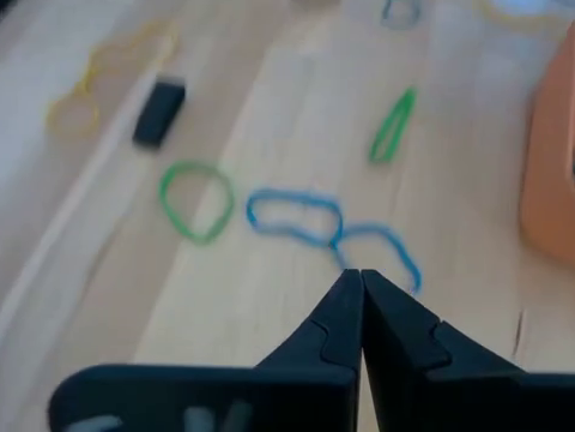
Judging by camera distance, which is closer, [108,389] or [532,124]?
[108,389]

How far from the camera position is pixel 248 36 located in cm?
35.7

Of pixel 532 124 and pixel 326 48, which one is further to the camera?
pixel 326 48

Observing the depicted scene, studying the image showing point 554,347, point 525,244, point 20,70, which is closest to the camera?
point 554,347

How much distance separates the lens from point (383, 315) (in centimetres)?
7.6

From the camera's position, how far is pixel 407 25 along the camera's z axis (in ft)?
1.206

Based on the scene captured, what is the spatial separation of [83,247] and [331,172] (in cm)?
18.3

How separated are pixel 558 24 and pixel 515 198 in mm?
221

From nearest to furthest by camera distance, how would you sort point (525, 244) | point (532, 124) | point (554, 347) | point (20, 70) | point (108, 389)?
point (108, 389) < point (554, 347) < point (525, 244) < point (532, 124) < point (20, 70)

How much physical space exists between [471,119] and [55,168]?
33.2cm

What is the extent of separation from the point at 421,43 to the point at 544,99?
12.1 centimetres

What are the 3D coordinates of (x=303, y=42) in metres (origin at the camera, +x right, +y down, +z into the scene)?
(0.015, -0.158, 0.356)

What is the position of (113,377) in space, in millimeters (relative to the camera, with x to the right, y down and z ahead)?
(-16, 15, 36)

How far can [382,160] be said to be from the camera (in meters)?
0.303

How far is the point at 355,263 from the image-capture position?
267 millimetres

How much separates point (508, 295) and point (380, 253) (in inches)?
3.65

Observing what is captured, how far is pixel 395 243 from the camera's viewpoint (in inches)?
10.78

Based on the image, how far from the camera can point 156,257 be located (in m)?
0.269

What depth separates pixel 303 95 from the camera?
329 mm

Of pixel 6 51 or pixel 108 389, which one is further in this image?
pixel 6 51

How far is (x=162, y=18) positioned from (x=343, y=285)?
1.184ft

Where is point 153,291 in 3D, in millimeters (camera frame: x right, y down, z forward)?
(-87, 49, 259)

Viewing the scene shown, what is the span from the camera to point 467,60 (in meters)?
0.350
